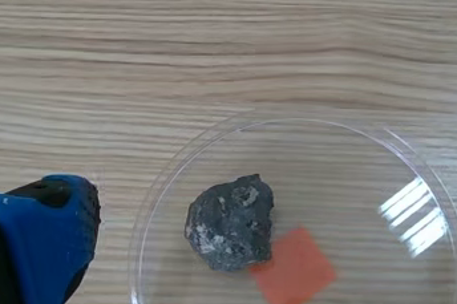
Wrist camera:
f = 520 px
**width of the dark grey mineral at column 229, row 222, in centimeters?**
2.6 centimeters

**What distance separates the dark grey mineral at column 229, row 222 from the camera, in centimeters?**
15.5 centimeters

